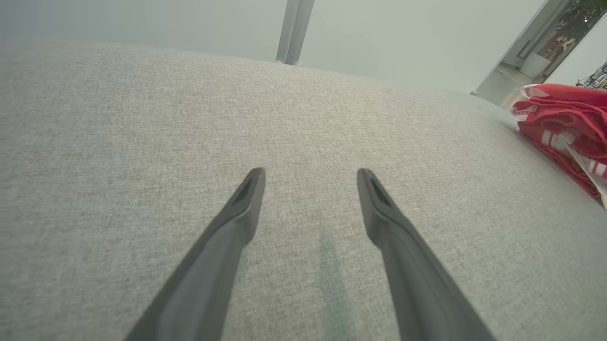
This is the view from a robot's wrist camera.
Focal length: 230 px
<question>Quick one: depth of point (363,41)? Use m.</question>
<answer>Somewhere near 0.711 m.</answer>
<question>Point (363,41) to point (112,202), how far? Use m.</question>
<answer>That's roughly 0.775 m.</answer>
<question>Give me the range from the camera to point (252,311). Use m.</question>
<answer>That's 0.092 m.</answer>
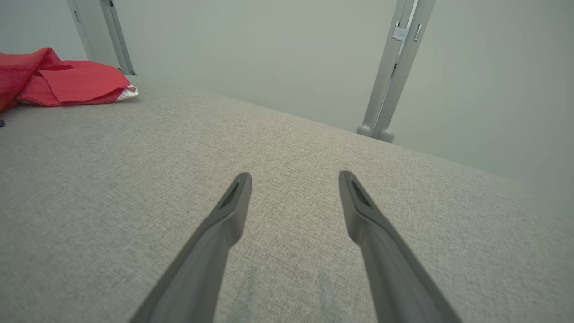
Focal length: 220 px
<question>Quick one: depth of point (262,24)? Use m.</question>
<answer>Somewhere near 0.583 m.</answer>
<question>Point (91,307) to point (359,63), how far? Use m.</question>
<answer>That's roughly 0.610 m.</answer>
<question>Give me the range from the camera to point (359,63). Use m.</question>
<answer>That's 0.544 m.</answer>
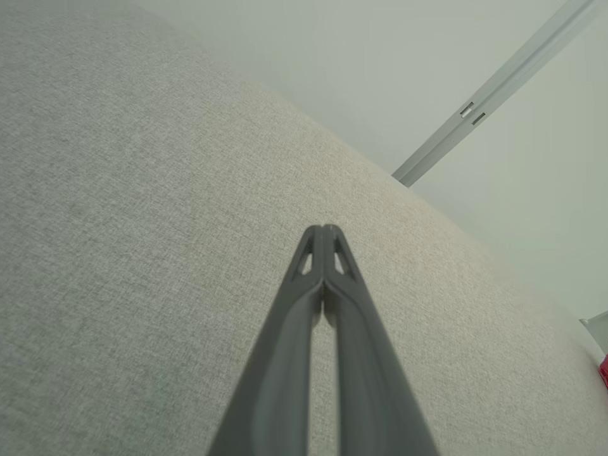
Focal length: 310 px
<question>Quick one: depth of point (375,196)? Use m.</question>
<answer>Somewhere near 0.353 m.</answer>
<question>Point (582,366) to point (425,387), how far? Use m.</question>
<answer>That's roughly 0.349 m.</answer>
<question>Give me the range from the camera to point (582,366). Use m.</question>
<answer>That's 0.397 m.</answer>
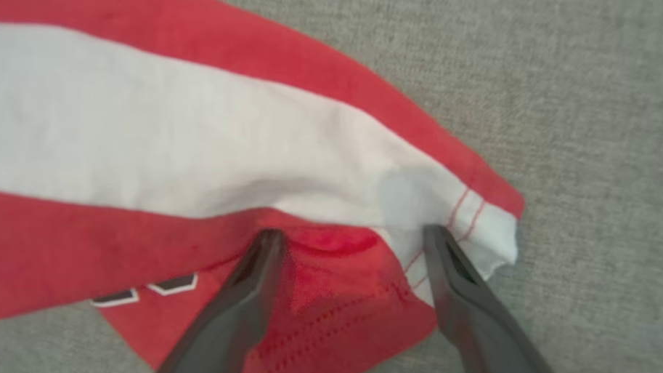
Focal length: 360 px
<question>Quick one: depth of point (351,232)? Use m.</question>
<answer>Somewhere near 0.094 m.</answer>
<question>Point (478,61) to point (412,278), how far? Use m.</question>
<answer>That's roughly 0.057 m.</answer>
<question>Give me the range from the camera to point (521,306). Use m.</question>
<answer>That's 0.086 m.</answer>
